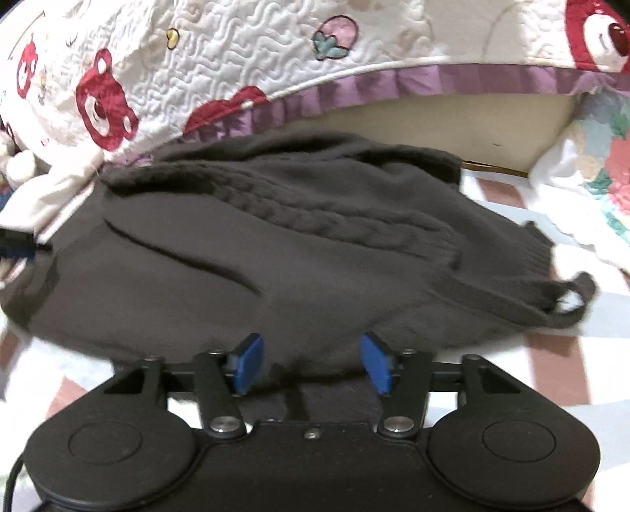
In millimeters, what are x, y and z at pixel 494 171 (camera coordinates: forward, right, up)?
(329, 249, 140)

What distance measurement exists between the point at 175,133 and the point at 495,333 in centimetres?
58.1

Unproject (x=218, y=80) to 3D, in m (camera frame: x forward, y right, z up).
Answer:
(0.390, -0.151, 0.314)

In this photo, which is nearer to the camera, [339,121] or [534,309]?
[534,309]

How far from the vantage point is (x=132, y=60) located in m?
0.369

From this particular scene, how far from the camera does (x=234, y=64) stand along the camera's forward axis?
36.5 centimetres

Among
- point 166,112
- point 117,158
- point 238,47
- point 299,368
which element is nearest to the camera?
point 299,368

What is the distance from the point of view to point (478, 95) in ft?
1.004

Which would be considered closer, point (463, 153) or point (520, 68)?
point (520, 68)

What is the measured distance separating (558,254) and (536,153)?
0.785 feet

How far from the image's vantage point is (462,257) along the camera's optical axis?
21.5 centimetres

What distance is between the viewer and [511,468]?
0.121 ft

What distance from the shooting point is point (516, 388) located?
6.5 centimetres

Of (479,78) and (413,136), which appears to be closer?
(479,78)

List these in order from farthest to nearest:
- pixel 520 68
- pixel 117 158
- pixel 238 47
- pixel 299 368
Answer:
pixel 117 158, pixel 238 47, pixel 520 68, pixel 299 368

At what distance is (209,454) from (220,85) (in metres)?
0.505

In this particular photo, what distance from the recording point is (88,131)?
20.03 inches

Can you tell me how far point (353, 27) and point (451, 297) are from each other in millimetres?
360

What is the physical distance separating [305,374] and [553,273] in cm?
22.7

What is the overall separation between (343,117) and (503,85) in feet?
0.805

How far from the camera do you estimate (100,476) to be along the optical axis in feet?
0.110

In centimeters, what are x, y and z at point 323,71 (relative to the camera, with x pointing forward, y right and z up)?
(34.5, 1.7, 28.5)

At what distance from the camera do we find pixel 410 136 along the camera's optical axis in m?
0.394
